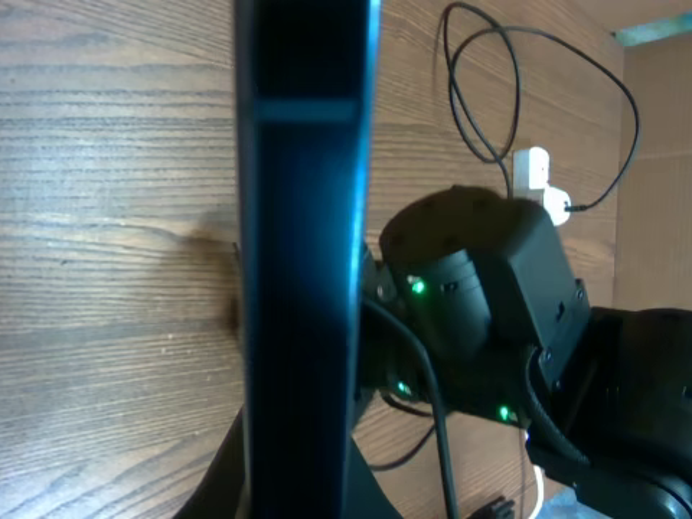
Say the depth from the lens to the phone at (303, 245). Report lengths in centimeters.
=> Approximately 4.9 cm.
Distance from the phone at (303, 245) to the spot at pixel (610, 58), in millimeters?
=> Approximately 1033 mm.
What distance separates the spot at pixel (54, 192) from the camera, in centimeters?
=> Approximately 27.1 cm.
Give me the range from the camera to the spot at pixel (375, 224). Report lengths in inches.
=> Approximately 18.7 in.
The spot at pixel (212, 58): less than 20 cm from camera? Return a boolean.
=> False
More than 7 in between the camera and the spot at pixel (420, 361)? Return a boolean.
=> True
